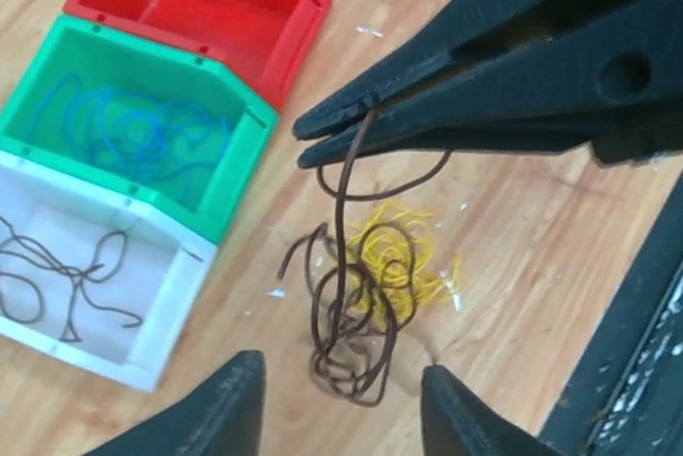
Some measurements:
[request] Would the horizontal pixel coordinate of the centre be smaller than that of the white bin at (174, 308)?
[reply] No
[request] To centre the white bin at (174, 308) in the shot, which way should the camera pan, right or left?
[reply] Left
